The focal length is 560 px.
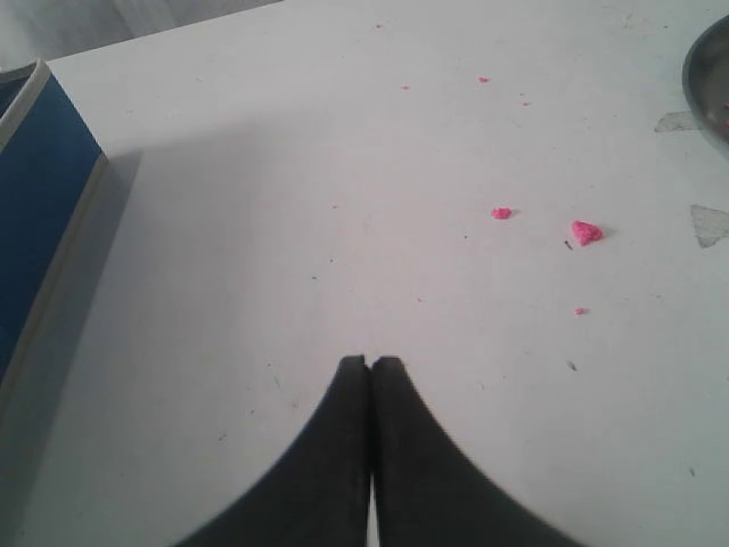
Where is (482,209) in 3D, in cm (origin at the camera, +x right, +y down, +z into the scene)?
(7.2, -2.3, 33.6)

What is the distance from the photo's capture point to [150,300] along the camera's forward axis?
347 millimetres

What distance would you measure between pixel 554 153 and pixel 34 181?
1.155 feet

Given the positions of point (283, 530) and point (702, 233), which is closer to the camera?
point (283, 530)

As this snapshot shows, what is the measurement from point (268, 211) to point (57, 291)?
14.9 centimetres

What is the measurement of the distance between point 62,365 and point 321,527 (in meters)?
0.318

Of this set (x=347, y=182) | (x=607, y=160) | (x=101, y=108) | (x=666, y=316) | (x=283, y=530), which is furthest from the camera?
(x=101, y=108)

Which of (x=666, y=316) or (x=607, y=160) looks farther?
(x=607, y=160)

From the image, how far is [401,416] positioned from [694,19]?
1.549 ft

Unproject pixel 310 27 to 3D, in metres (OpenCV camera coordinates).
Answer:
(-0.055, -0.230, 0.590)

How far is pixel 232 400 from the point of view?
28.2cm

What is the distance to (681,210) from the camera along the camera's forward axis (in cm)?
30.2

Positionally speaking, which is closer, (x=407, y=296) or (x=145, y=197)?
(x=407, y=296)

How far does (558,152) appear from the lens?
358mm

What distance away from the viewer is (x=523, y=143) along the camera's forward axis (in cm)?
37.2

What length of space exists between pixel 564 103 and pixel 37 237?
14.75 inches

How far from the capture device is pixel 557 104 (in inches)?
15.61

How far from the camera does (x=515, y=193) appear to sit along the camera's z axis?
34.0cm

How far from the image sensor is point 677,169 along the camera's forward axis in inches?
12.78

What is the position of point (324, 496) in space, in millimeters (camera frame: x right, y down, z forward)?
(-5, 30, 69)

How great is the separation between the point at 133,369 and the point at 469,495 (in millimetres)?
283

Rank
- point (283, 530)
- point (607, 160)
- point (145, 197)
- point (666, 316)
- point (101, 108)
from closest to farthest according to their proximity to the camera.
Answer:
point (283, 530)
point (666, 316)
point (607, 160)
point (145, 197)
point (101, 108)

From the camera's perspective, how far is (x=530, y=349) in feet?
0.867
